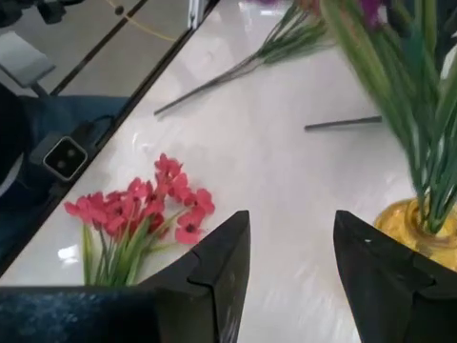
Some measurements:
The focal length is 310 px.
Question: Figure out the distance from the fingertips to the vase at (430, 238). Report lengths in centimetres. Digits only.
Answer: 10.3

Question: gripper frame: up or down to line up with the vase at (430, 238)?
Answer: down

